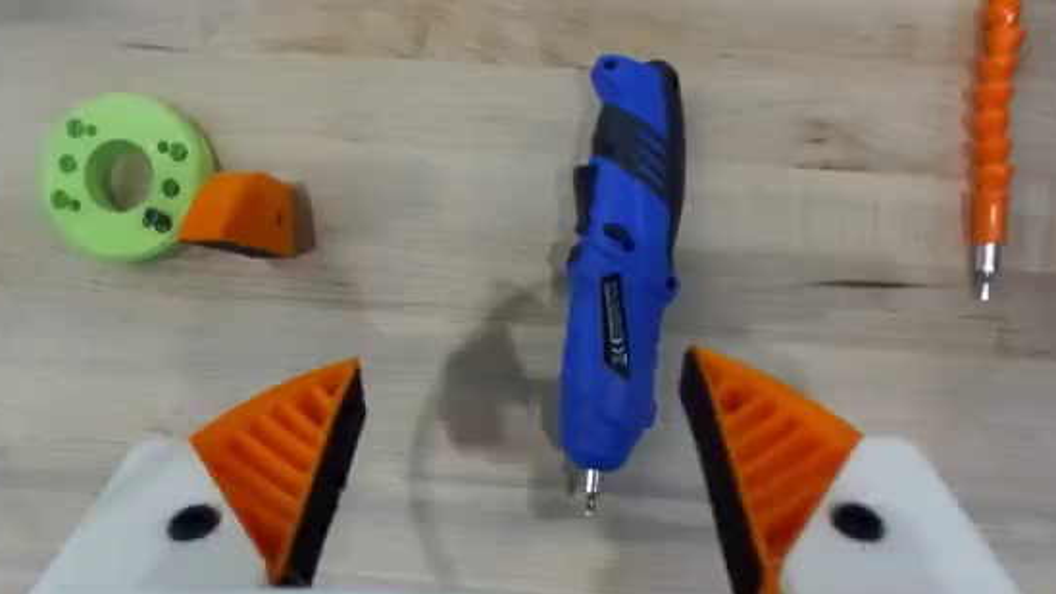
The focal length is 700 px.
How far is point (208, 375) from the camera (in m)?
0.392
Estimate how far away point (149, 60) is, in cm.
39.0
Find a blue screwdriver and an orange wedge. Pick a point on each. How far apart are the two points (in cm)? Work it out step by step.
Blue screwdriver: pixel (622, 306), depth ≈ 33.6 cm
Orange wedge: pixel (247, 212), depth ≈ 32.6 cm
Offset across the image ≈ 18.1 cm
Depth offset = 33.6 - 32.6 = 1.0 cm
Straight-line distance = √(offset across the image² + depth offset²) = √(18.1² + 1.0²) = 18.1 cm
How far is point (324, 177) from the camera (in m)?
0.387
